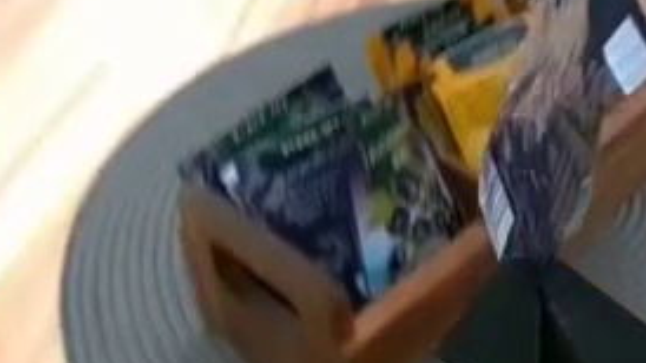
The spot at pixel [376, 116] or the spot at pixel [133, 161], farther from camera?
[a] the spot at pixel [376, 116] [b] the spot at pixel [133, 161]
b
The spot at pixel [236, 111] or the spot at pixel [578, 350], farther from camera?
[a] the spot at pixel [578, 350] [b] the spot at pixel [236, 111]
b
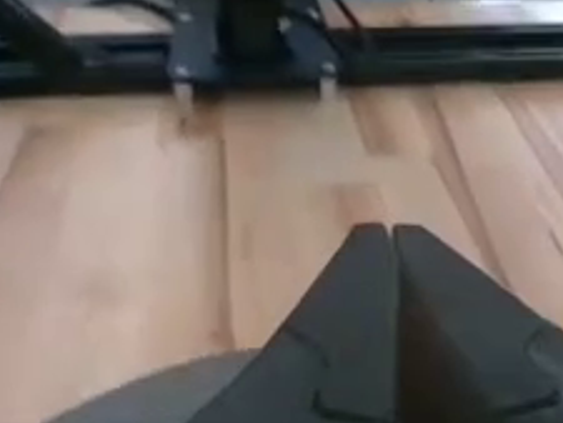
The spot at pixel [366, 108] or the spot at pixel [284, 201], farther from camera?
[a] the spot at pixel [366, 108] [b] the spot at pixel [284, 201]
a
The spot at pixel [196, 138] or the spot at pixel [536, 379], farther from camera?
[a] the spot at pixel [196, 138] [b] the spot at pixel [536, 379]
a
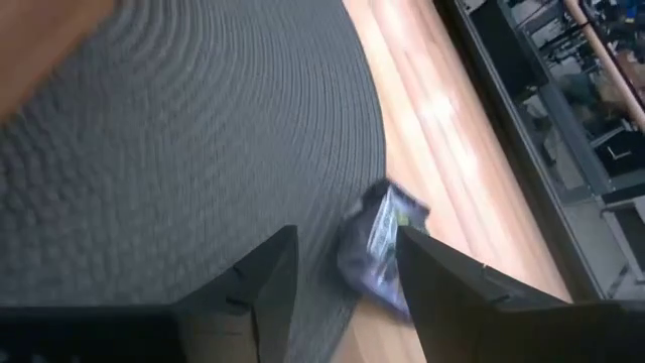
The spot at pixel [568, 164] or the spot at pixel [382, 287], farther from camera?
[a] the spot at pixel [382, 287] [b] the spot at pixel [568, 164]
b
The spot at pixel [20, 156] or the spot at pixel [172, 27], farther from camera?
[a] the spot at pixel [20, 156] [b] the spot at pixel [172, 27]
b
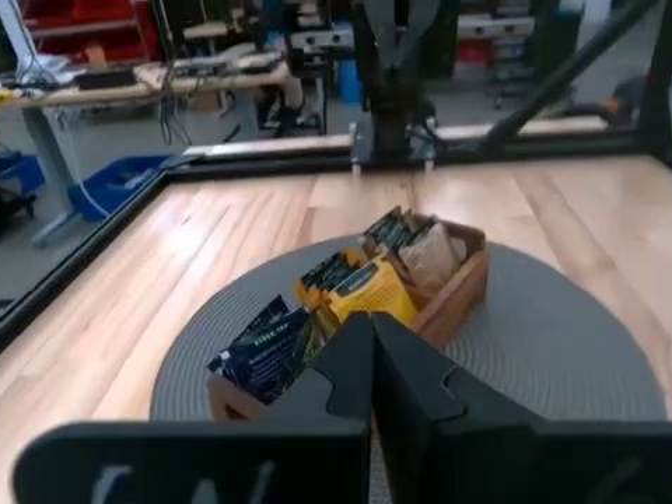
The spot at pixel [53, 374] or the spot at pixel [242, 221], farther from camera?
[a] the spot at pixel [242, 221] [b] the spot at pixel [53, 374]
a
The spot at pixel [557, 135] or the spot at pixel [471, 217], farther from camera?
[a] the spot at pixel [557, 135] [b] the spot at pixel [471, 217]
a
